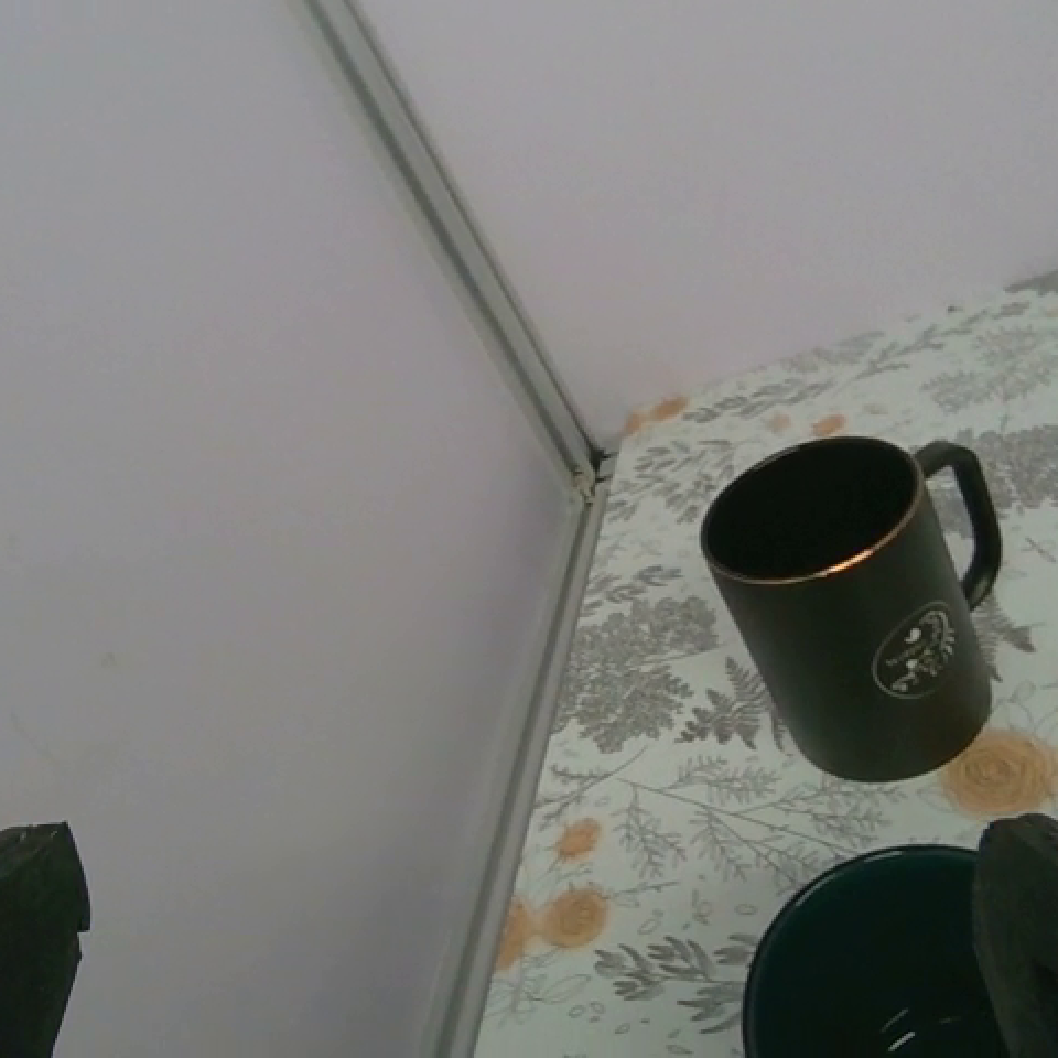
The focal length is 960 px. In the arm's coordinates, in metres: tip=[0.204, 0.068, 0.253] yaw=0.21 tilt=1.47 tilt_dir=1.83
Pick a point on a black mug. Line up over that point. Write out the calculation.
Black mug: at (847, 596)
Going straight down, the gripper lands: below the image
Error right in the image ≈ 0.050 m
Error up in the image ≈ 0.200 m
Image right, in the arm's axes = (cos(yaw), sin(yaw)) = (cos(0.21), sin(0.21)) = (0.978, 0.208)
Image up, in the arm's axes = (-sin(yaw), cos(yaw)) = (-0.208, 0.978)
Move = error right * image right + error up * image up = 0.050 * (0.978, 0.208) + 0.200 * (-0.208, 0.978) = (0.007, 0.206) m
Goal = tip + move = (0.204, 0.068) + (0.007, 0.206) = (0.211, 0.274) m
Distance to move = sqrt(0.007^2 + 0.206^2) = 0.206 m
Lined up already (within 0.02 m)? 0.206 >= 0.02, so no
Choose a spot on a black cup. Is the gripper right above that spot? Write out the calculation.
Black cup: at (867, 986)
Going straight down, the gripper lands: below the image
Error right in the image ≈ 0.009 m
Error up in the image ≈ 0.106 m
Image right, in the arm's axes = (cos(yaw), sin(yaw)) = (cos(0.21), sin(0.21)) = (0.978, 0.208)
Image up, in the arm's axes = (-sin(yaw), cos(yaw)) = (-0.208, 0.978)
Move = error right * image right + error up * image up = 0.009 * (0.978, 0.208) + 0.106 * (-0.208, 0.978) = (-0.013, 0.106) m
Goal = tip + move = (0.204, 0.068) + (-0.013, 0.106) = (0.191, 0.174) m
Distance to move = sqrt((-0.013)^2 + 0.106^2) = 0.107 m
Lined up (within 0.02 m)? 0.107 >= 0.02, so no
